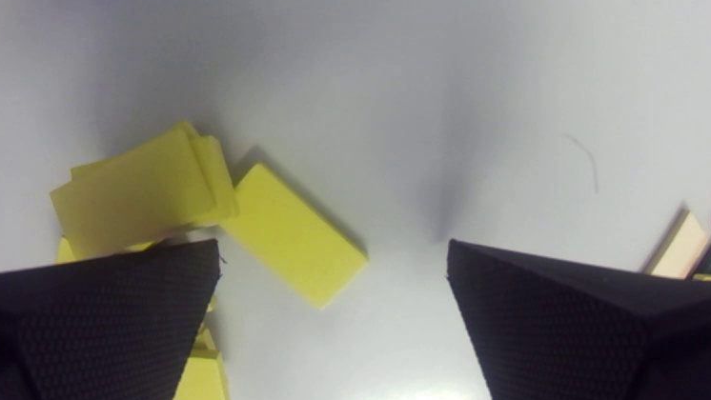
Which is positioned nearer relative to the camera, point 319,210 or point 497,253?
point 497,253

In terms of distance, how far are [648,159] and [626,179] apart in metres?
0.012

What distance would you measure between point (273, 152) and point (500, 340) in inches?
3.07

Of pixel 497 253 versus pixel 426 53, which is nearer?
pixel 497 253

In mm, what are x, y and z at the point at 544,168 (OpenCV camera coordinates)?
(58, -8, 125)

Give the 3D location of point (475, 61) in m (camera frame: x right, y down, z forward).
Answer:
(0.035, -0.040, 0.120)

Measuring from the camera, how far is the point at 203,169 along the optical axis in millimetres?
99

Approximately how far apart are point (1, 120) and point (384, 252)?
0.464ft

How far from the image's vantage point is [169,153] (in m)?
0.094

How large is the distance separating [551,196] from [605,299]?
76mm

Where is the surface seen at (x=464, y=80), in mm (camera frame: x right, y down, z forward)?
(32, -34, 121)

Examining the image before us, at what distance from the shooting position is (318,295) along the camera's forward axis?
0.123m

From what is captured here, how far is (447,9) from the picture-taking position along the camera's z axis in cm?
11.7

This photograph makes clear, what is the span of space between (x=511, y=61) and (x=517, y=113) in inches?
0.62

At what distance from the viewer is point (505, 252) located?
0.301 ft

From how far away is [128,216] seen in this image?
3.76 inches

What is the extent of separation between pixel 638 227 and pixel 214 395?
0.484 ft

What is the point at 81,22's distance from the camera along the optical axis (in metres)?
0.113

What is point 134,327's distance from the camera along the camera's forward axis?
71 millimetres

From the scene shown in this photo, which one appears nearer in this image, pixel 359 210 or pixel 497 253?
pixel 497 253

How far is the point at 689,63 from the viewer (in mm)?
122
